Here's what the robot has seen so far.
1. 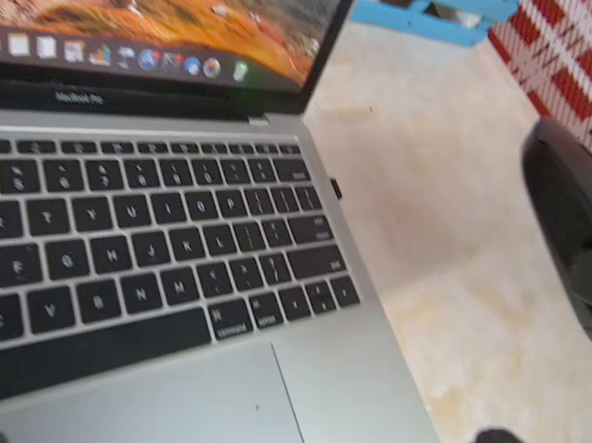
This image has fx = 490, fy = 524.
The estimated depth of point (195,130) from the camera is 267 mm.
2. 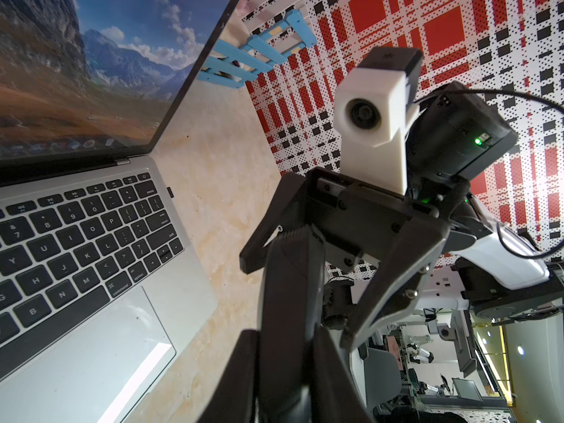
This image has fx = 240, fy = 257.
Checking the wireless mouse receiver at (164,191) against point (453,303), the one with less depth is the wireless mouse receiver at (164,191).
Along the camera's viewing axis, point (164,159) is 326 mm out.
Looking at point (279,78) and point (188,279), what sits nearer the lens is point (188,279).
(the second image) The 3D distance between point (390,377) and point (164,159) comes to 1713 mm.
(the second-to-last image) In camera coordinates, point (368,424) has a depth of 256 mm.
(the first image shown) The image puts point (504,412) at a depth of 336 mm.
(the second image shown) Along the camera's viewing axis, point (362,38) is 576 mm out.
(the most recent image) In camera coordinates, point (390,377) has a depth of 1448 mm.
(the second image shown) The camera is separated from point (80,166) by 227 mm.
